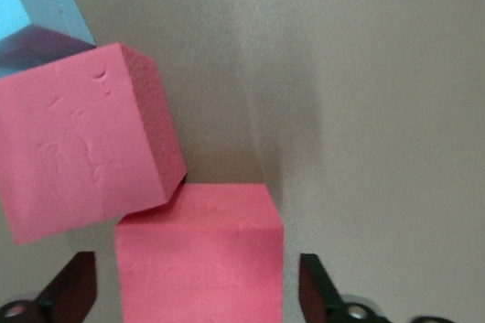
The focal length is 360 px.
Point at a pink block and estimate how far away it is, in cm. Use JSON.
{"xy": [77, 135], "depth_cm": 12.5}
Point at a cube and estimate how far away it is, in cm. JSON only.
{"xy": [2, 15], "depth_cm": 11.9}
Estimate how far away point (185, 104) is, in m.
0.18
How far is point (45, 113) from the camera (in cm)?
12.5
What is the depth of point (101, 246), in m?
0.19
